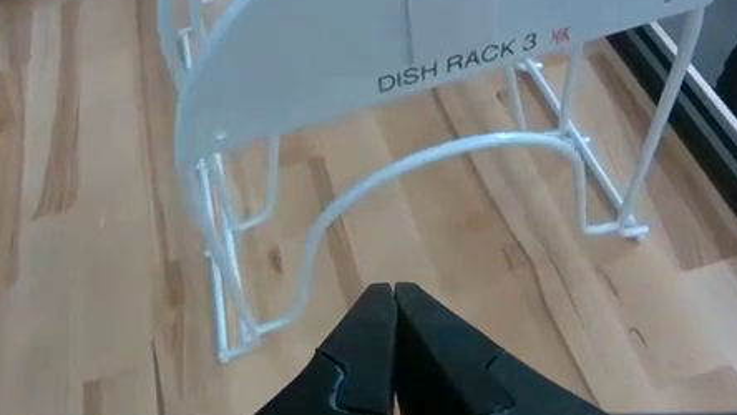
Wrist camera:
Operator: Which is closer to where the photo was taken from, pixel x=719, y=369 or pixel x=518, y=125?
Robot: pixel x=719, y=369
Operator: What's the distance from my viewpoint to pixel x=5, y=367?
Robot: 32.3 cm
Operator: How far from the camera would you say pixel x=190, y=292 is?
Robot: 33.7 cm
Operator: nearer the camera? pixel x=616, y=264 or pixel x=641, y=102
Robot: pixel x=616, y=264
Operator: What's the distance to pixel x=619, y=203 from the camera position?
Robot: 33.6 cm
